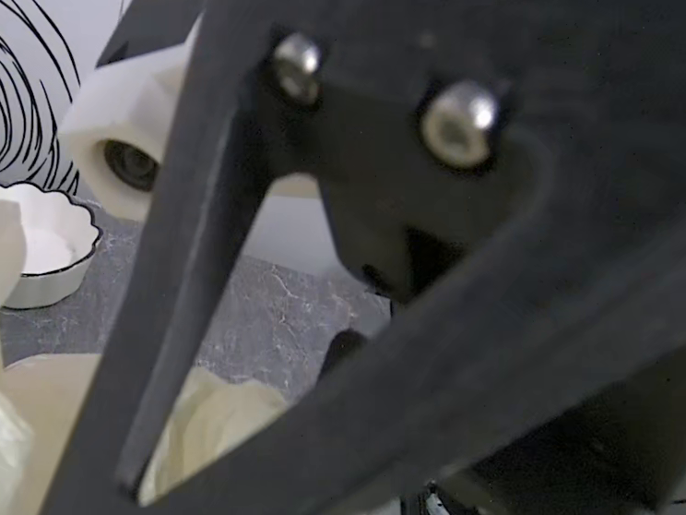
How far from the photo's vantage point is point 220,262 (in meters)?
0.078

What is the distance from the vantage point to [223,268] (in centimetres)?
7.9

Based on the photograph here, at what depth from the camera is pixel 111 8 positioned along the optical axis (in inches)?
23.90

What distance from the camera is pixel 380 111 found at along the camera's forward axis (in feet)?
0.238

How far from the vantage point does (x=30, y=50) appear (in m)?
0.620

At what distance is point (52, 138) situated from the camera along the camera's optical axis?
0.663 metres

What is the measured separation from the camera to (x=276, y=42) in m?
0.080

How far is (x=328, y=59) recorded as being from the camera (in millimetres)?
75

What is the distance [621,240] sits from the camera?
6.0 centimetres

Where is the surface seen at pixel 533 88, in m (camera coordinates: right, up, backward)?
(0.016, 0.014, -0.067)

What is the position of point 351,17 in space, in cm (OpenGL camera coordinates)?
(0.0, 2.4, -7.6)

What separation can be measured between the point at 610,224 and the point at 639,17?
1.8cm

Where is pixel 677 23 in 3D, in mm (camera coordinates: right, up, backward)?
(26, 18, -66)

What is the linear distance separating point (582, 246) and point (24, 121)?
71.3 cm
